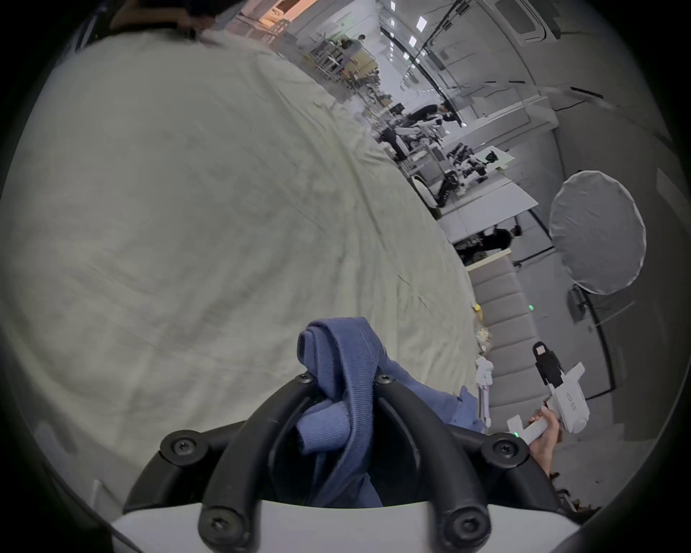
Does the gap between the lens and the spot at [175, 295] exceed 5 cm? yes
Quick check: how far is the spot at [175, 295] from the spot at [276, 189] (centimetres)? It comes to 18.8 cm.
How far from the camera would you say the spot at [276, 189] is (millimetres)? Maybe 252 mm.
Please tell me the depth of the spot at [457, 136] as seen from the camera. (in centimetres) Somewhere near 419.0 cm.
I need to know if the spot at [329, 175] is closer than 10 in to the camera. no
